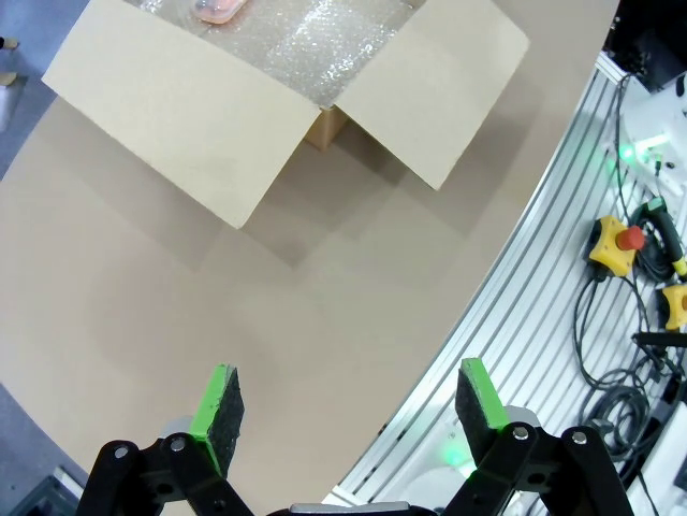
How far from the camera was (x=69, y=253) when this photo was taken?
0.378 meters

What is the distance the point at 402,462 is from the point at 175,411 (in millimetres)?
335

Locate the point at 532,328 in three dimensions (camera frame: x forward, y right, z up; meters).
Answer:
(0.560, 0.300, -0.102)

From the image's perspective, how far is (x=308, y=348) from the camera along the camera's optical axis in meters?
0.392

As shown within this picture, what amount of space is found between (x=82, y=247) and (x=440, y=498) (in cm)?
60.4

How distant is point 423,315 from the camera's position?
0.404m

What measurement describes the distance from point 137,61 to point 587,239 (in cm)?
70.6

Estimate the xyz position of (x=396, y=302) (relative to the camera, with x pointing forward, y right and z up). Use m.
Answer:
(0.403, 0.056, -0.041)

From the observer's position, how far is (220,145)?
0.320 metres

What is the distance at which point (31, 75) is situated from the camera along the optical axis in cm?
117.7

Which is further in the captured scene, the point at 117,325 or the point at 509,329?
the point at 509,329

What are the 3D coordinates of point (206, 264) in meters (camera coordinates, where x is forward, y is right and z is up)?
(0.392, -0.143, -0.001)

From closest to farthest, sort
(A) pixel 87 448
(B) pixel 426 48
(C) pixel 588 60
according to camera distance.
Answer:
(B) pixel 426 48, (A) pixel 87 448, (C) pixel 588 60

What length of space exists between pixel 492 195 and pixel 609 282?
0.364 metres

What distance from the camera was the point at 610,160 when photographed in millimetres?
611

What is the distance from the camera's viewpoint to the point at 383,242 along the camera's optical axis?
1.339 ft

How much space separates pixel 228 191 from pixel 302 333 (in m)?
0.161

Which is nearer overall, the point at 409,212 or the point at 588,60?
the point at 409,212

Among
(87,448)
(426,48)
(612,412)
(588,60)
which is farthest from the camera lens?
(612,412)

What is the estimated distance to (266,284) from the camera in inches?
15.55

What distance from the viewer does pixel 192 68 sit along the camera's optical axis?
313 mm

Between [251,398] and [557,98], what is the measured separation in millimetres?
538

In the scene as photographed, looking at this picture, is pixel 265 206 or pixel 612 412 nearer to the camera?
pixel 265 206
